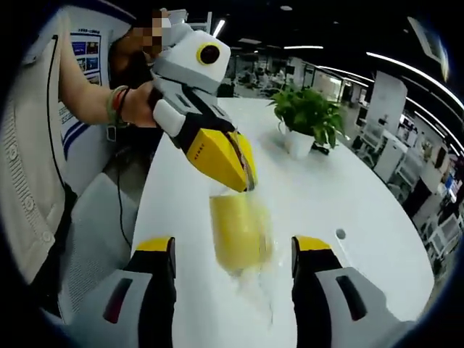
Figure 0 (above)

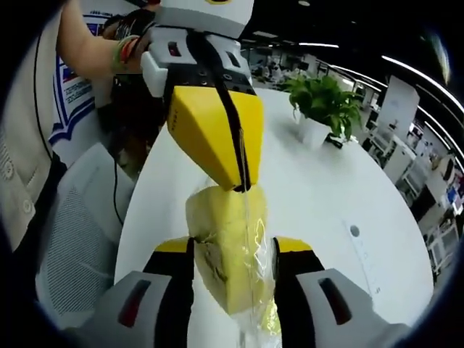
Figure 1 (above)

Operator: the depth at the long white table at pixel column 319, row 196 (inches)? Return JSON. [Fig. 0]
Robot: {"result_in": 19.3}
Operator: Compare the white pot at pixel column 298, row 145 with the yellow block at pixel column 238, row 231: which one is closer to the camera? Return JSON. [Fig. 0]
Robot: {"result": "yellow block"}
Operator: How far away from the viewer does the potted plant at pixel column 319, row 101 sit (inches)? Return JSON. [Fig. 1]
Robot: {"result_in": 17.7}
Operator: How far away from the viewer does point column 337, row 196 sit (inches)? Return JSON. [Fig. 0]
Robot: {"result_in": 19.4}
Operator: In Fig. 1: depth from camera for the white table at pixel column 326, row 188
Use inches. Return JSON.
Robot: {"result_in": 17.0}
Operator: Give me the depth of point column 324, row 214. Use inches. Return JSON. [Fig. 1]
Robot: {"result_in": 14.0}
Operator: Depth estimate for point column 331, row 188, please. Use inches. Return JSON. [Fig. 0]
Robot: {"result_in": 20.7}
